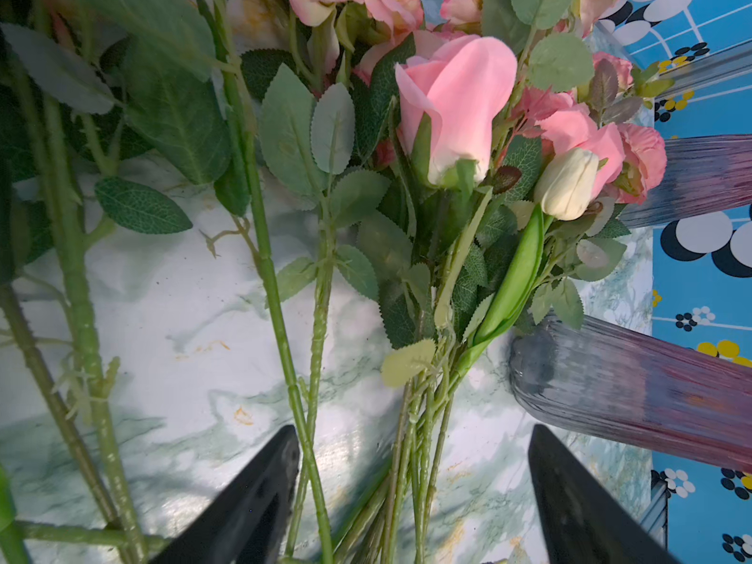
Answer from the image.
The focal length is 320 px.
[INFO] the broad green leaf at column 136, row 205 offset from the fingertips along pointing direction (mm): 65
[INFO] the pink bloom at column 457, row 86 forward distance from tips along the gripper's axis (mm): 99
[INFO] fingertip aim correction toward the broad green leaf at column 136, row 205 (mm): left 112; up 48
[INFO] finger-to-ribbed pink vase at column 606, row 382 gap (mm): 257
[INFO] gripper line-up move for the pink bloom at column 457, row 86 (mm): right 22; up 89
